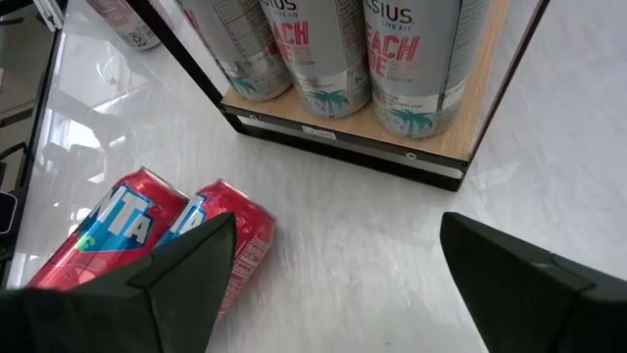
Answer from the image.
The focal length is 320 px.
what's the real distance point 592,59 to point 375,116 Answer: 19.4 cm.
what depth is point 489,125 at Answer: 25.1 cm.
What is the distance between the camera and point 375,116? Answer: 22.3 cm.
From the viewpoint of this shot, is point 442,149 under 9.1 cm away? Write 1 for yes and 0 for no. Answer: 0
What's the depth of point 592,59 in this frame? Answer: 25.6 cm.
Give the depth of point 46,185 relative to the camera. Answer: 33.8 cm.
